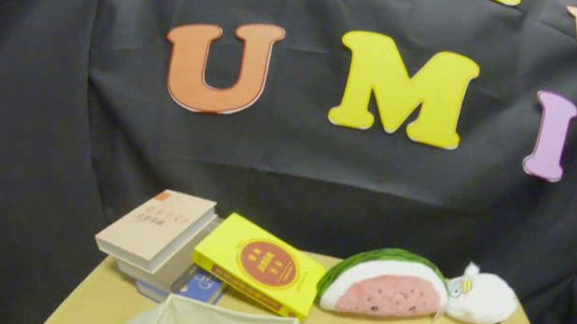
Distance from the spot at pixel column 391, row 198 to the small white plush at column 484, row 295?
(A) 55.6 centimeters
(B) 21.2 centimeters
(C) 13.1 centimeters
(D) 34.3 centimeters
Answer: D
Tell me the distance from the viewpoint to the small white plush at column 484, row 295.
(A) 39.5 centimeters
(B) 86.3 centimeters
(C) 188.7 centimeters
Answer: A
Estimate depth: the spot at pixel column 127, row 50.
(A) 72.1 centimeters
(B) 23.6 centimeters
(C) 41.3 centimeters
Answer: A
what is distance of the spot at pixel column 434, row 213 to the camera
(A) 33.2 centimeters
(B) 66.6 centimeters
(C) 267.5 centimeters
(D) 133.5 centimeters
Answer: B
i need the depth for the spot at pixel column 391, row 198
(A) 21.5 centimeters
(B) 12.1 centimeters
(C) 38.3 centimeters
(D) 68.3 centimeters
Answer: D
